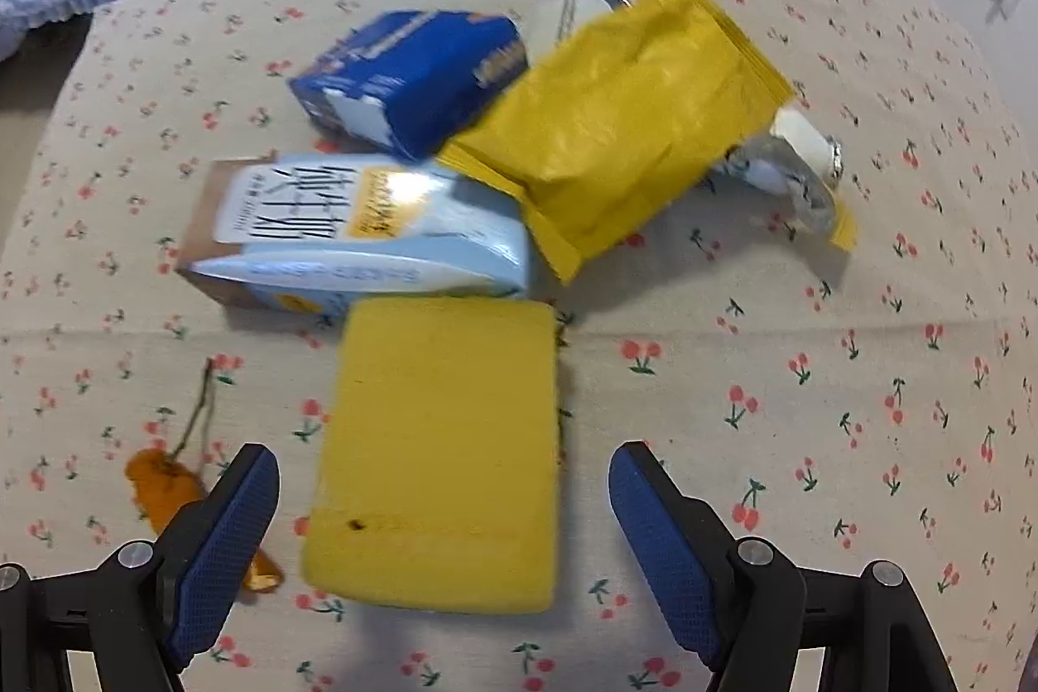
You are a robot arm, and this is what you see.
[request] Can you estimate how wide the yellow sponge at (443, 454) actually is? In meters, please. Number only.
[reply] 0.064
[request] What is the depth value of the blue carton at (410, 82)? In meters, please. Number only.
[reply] 0.146
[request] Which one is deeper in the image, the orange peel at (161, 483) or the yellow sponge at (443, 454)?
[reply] orange peel
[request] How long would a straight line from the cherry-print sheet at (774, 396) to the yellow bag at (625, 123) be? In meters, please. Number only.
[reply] 0.110
